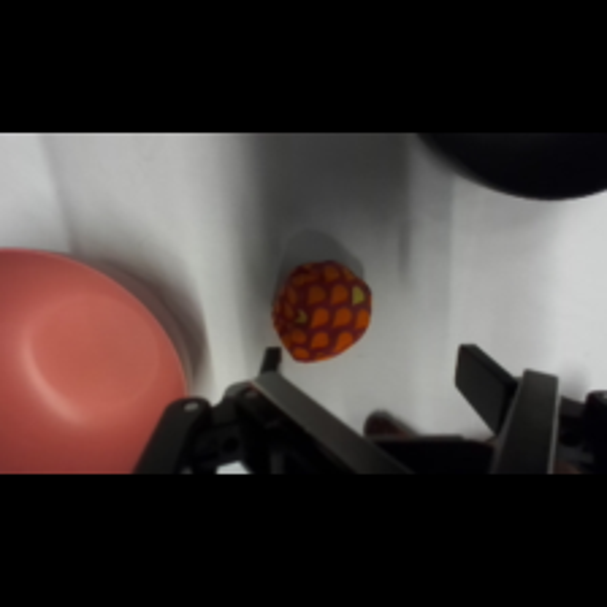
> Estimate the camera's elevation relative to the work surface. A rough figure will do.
The camera is at 239 mm.
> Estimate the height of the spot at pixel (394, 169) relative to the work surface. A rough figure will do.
It's 0 mm up.
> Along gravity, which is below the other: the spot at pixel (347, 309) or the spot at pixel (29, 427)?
It's the spot at pixel (29, 427).
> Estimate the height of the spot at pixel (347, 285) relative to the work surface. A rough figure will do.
Its height is 40 mm.
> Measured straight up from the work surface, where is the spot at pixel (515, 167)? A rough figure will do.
Its height is 15 mm.
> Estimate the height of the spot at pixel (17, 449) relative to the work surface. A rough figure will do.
It's 30 mm up.
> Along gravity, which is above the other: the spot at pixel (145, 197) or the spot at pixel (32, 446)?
It's the spot at pixel (32, 446).
